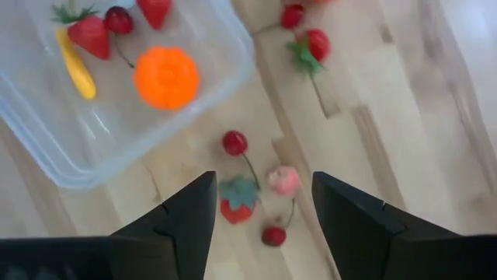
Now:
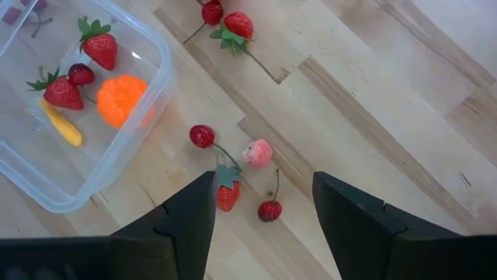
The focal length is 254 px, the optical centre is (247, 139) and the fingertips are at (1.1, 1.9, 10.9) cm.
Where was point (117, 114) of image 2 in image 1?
[156, 92]
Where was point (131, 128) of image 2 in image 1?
[177, 125]
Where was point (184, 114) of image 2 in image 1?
[221, 112]
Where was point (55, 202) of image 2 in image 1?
[60, 172]
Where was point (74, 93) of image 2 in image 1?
[105, 40]
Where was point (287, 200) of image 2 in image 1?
[292, 232]
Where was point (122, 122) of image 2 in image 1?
[158, 102]
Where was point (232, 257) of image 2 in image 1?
[220, 265]
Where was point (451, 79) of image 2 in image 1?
[473, 176]
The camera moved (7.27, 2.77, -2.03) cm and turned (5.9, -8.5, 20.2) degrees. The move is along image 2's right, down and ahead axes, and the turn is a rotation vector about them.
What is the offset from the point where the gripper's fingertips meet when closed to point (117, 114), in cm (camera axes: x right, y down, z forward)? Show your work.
In image 1: (156, 92)
Lens distortion: small
With the camera's turn undone = (156, 92) rotated by (-5.9, 8.5, -20.2) degrees = (191, 146)
Shift in x = 191 - 117 = 74 px
Pixels from centre = 191 - 247 = -56 px
Depth = (focal length * move right - pixels from centre * move ahead) / shift = (254 * 7.27 - (-56) * (-2.03)) / 74 = (1846.58 - 113.68) / 74 = 1732.9 / 74 = 23.4 cm
Right of the camera = (x - centre x) * depth / focal length = (117 - 247) * 23.4 / 254 = -12.0 cm
Down from the camera = (y - centre y) * depth / focal length = (114 - 139) * 23.4 / 254 = -2.3 cm
From the fingertips = (right, down, depth) - fingertips = (-12.0, -2.3, 23.4) - (1.1, 1.9, 10.9) = (-13.1, -4.2, 12.5) cm
Between the fingers? no
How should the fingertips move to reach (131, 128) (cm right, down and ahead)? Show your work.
In image 1: (177, 125)
Lens distortion: small
With the camera's turn undone = (177, 125) rotated by (-5.9, 8.5, -20.2) degrees = (219, 169)
Shift in x = 219 - 131 = 88 px
Pixels from centre = 219 - 247 = -28 px
Depth = (focal length * move right - pixels from centre * move ahead) / shift = (254 * 7.27 - (-28) * (-2.03)) / 88 = (1846.58 - 56.84) / 88 = 1789.74 / 88 = 20.3 cm
Right of the camera = (x - centre x) * depth / focal length = (131 - 247) * 20.3 / 254 = -9.3 cm
Down from the camera = (y - centre y) * depth / focal length = (128 - 139) * 20.3 / 254 = -0.9 cm
From the fingertips = (right, down, depth) - fingertips = (-9.3, -0.9, 20.3) - (1.1, 1.9, 10.9) = (-10.4, -2.8, 9.4) cm
Between the fingers? no
